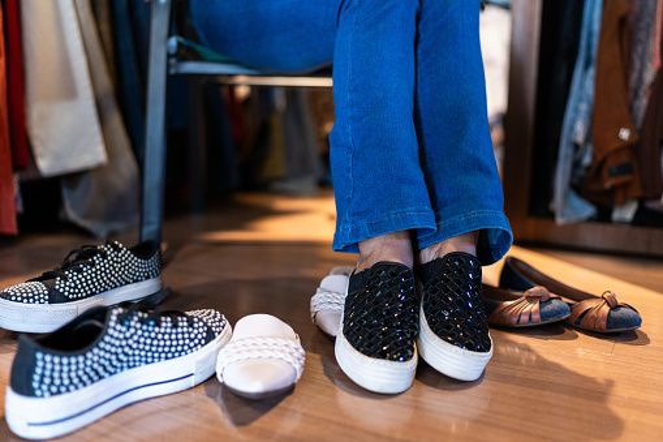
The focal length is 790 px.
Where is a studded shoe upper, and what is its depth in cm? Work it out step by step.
Pixel: (110, 346)
Edge pixels: (13, 372), (222, 314)
Apparent size = √((222 − 13)² + (372 − 314)²) = 217 px
Actual size ≈ 23.9 cm
Distance from the camera = focal length × actual size / apparent size = 790 × 23.9 / 217 = 87.0 cm
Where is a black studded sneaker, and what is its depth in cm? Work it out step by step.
Pixel: (379, 329)
Edge pixels: (377, 391), (383, 262)
Apparent size = √((383 − 377)² + (391 − 262)²) = 129 px
Actual size ≈ 15.3 cm
Distance from the camera = focal length × actual size / apparent size = 790 × 15.3 / 129 = 93.7 cm
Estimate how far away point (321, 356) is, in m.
1.007
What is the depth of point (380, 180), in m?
0.988
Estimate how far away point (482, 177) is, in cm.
102.2
